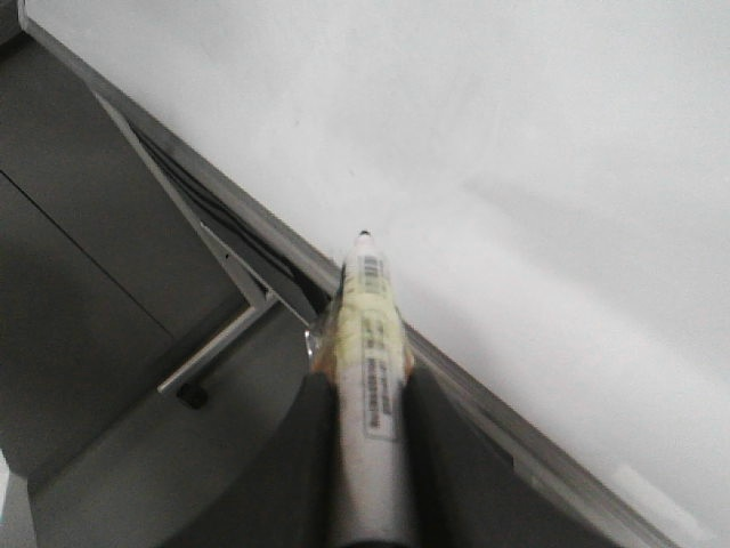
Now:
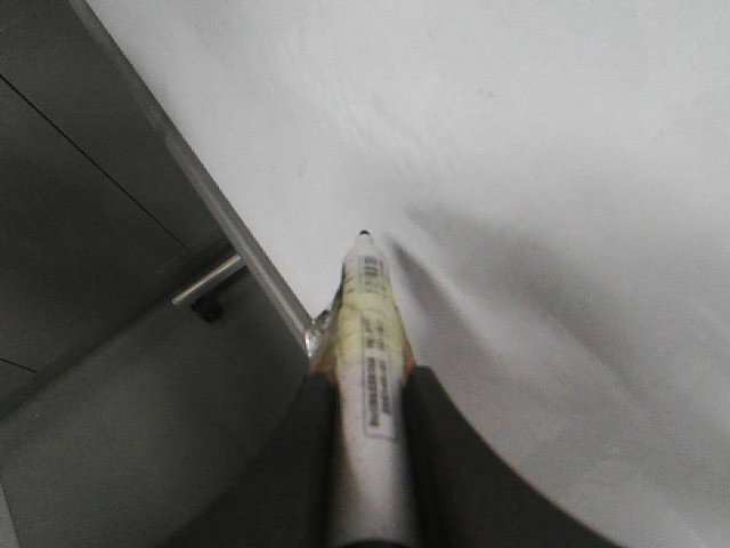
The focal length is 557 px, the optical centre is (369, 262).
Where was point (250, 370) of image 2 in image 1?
[241, 450]
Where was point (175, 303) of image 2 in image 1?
[160, 391]
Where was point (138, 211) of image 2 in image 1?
[123, 298]
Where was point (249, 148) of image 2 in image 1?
[249, 135]
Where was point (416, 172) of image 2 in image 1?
[385, 86]
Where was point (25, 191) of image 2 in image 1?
[17, 281]
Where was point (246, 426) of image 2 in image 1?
hidden
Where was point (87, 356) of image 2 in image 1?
[70, 461]
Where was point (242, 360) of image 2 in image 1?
[232, 441]
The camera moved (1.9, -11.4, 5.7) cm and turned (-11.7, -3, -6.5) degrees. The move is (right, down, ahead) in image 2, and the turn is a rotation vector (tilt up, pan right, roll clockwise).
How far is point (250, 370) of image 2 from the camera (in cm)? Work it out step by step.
Same point in image 1: (241, 450)
Lens distortion: small
Without the rotation = (241, 450) rotated by (11.7, 3, 6.5) degrees = (263, 316)
Parallax in y = 316 - 370 = -54 px
Pixels from centre = 316 - 262 = 54 px
Depth = (focal length · move down - pixels from centre · move ahead) / parallax = (557 · (-11.4) - 54 · 5.7) / (-54) = (-6349.8 - 307.8) / (-54) = -6657.6 / (-54) = 123.3 cm
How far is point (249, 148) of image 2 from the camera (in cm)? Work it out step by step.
Same point in image 1: (249, 135)
Lens distortion: small
Without the rotation = (249, 135) rotated by (11.7, 3, 6.5) degrees = (294, -3)
Parallax in y = -3 - 148 = -151 px
Pixels from centre = -3 - 262 = -265 px
Depth = (focal length · move down - pixels from centre · move ahead) / parallax = (557 · (-11.4) - (-265) · 5.7) / (-151) = (-6349.8 - (-1510.5)) / (-151) = -4839.3 / (-151) = 32.0 cm
